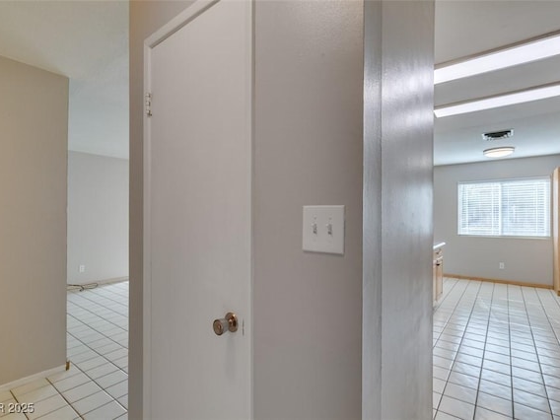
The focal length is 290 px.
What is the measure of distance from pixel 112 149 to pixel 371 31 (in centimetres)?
575

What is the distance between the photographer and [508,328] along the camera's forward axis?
134 inches

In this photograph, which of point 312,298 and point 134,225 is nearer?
point 312,298

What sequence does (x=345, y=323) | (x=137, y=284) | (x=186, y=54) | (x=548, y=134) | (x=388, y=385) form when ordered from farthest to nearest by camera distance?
(x=548, y=134) → (x=137, y=284) → (x=186, y=54) → (x=388, y=385) → (x=345, y=323)

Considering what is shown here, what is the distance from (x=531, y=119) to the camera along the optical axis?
3.35 meters

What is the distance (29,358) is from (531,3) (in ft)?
13.7

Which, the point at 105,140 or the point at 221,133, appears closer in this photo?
the point at 221,133

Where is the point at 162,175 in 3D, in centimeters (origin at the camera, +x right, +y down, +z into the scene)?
(-52, -15, 133)

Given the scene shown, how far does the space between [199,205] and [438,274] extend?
13.8 ft

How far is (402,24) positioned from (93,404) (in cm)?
291

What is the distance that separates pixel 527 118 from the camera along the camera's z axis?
3.32 m

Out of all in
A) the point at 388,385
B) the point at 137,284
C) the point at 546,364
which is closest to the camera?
the point at 388,385

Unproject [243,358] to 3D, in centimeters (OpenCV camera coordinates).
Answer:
(-12, 47, 94)

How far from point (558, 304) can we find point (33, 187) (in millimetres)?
6719

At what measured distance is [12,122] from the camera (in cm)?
237

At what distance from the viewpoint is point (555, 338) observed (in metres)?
3.12

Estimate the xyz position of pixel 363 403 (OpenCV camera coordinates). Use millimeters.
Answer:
(197, 455, 681)

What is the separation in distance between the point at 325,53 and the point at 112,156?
633 centimetres

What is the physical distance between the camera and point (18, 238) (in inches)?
94.2

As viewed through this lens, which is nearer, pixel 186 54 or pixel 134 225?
pixel 186 54

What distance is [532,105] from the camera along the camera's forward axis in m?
2.89

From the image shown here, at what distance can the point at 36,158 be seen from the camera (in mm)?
2485

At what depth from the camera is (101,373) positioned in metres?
2.57
